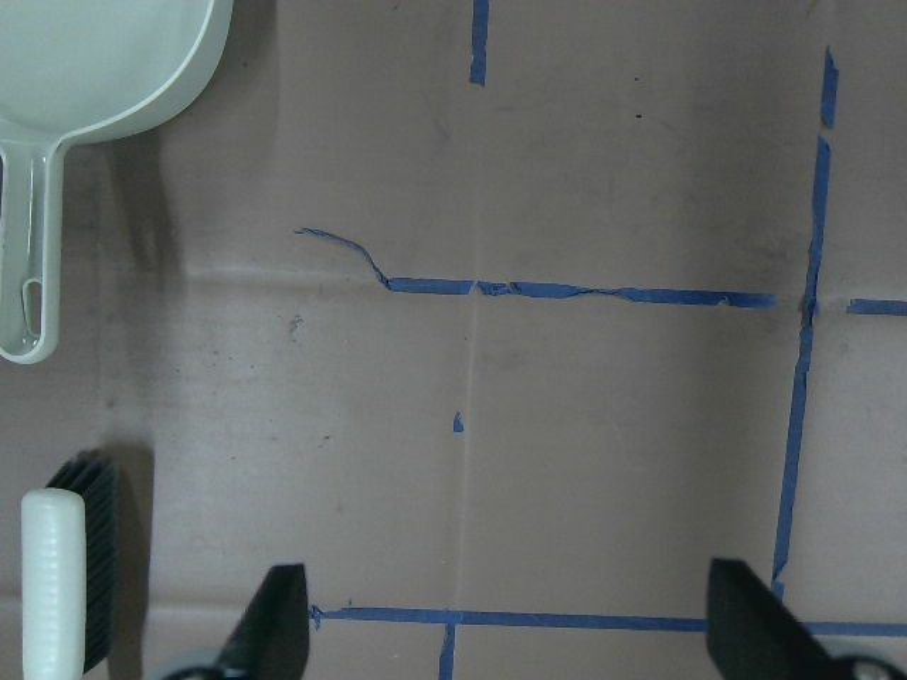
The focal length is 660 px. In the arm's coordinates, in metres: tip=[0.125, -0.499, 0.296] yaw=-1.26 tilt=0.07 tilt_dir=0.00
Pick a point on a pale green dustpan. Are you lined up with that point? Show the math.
Pale green dustpan: pixel (92, 70)
Spot straight below the gripper: (466, 402)
Offset right in the picture ≈ -0.242 m
Offset up in the picture ≈ 0.230 m
Picture right, in the arm's axes = (cos(yaw), sin(yaw)) = (cos(-1.26), sin(-1.26)) = (0.306, -0.952)
Picture up, in the arm's axes = (-sin(yaw), cos(yaw)) = (0.952, 0.306)
Move = offset right × picture right + offset up × picture up = -0.242 × (0.306, -0.952) + 0.230 × (0.952, 0.306) = (0.145, 0.301) m
New position = tip + move = (0.125, -0.499) + (0.145, 0.301) = (0.270, -0.198) m
Distance to move = √(0.145² + 0.301²) = 0.334 m
Lined up (within 0.02 m)? 0.334 ≥ 0.02, so no
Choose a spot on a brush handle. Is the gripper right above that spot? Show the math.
Brush handle: pixel (54, 591)
Spot straight below the gripper: (466, 402)
Offset right in the picture ≈ -0.267 m
Offset up in the picture ≈ -0.108 m
Picture right, in the arm's axes = (cos(yaw), sin(yaw)) = (cos(-1.26), sin(-1.26)) = (0.306, -0.952)
Picture up, in the arm's axes = (-sin(yaw), cos(yaw)) = (0.952, 0.306)
Move = offset right × picture right + offset up × picture up = -0.267 × (0.306, -0.952) + (-0.108) × (0.952, 0.306) = (-0.185, 0.221) m
New position = tip + move = (0.125, -0.499) + (-0.185, 0.221) = (-0.060, -0.278) m
Distance to move = √((-0.185)² + 0.221²) = 0.288 m
Lined up (within 0.02 m)? 0.288 ≥ 0.02, so no
